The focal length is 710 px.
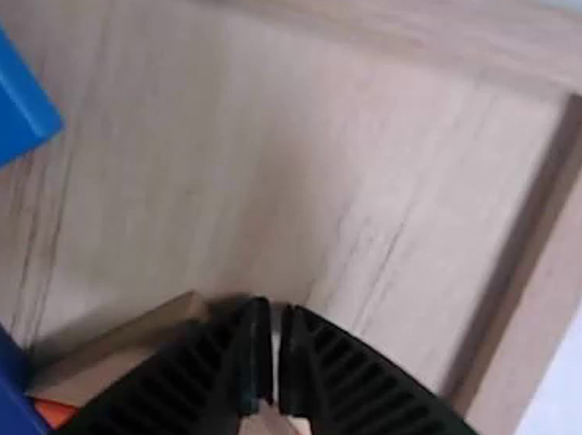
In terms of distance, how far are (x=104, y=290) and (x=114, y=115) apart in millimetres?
32

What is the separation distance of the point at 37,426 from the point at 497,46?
4.03 inches

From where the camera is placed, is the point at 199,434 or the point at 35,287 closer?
the point at 199,434

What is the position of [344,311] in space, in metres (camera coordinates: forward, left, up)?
(0.127, -0.010, -0.017)

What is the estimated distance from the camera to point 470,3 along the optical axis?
0.336 ft

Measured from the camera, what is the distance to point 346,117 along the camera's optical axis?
0.374ft

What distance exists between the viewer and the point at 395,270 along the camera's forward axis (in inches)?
4.89

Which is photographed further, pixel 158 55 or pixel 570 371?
pixel 570 371

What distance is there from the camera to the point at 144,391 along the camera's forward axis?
0.336 feet

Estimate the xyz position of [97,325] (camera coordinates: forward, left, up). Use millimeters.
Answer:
(129, 35, -19)

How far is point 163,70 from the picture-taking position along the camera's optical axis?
0.112 metres

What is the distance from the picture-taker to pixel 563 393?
0.135 m

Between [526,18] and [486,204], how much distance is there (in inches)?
1.22

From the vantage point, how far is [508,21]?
0.104m

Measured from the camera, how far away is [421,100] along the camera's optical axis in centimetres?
11.2

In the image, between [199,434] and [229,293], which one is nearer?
[199,434]

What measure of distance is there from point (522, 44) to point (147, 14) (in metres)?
0.056

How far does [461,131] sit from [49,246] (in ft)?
0.236

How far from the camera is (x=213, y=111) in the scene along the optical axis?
11.4 cm

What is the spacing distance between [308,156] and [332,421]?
4.3 centimetres

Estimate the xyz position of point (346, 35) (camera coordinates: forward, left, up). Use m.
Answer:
(0.108, -0.008, 0.028)
